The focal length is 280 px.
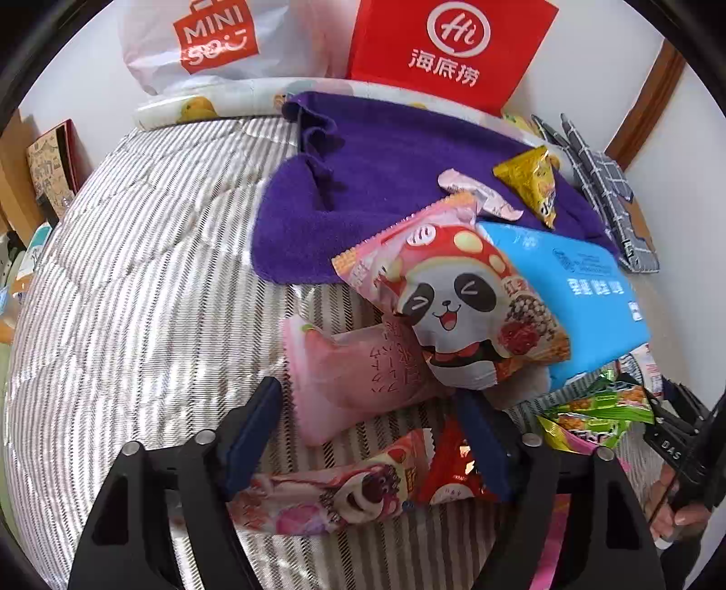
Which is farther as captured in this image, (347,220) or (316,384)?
(347,220)

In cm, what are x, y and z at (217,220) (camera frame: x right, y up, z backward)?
(-10.1, 5.9, -16.0)

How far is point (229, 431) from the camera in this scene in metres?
0.073

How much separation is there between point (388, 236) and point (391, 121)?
228 mm

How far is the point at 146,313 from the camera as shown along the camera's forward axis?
0.387 ft

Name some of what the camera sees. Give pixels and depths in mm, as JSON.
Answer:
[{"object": "panda-print packet", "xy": [458, 308], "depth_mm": 87}, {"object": "pink bear packet", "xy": [336, 494], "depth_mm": 82}, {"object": "pale pink packet", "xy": [358, 376], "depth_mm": 110}]

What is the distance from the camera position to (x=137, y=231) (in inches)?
5.53

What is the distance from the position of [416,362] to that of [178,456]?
9.4 cm

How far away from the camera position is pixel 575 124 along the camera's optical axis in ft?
1.335

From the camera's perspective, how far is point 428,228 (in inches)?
3.86

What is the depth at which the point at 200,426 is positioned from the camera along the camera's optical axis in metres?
0.101

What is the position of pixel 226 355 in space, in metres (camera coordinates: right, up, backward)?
(-0.068, -0.022, -0.121)

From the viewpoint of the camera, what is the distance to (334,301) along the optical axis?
5.87 inches

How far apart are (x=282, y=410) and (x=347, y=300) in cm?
6.8

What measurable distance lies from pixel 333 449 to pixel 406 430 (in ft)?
0.117

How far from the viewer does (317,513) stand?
0.254 feet

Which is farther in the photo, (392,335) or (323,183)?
(323,183)

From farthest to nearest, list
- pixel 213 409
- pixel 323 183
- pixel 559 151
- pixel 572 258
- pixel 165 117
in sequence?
pixel 559 151 → pixel 165 117 → pixel 323 183 → pixel 572 258 → pixel 213 409
